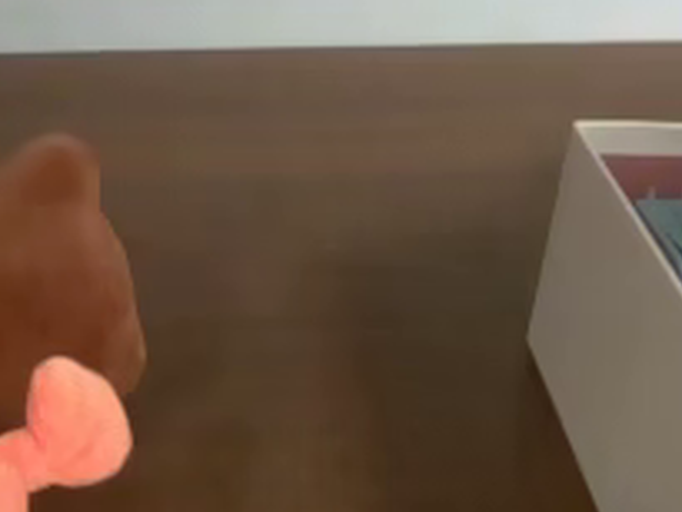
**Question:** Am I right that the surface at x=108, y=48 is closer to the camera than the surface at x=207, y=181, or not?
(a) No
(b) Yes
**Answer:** (a)

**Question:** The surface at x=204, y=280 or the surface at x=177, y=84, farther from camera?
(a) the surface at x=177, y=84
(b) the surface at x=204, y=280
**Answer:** (a)

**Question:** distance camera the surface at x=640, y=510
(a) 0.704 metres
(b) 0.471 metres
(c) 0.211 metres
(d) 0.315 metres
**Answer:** (d)

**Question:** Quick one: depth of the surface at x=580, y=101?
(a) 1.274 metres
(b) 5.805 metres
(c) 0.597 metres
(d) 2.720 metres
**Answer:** (c)

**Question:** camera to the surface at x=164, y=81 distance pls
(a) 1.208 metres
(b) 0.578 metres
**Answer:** (b)

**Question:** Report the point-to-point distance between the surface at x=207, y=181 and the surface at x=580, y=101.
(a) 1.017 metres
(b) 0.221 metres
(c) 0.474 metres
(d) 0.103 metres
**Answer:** (b)

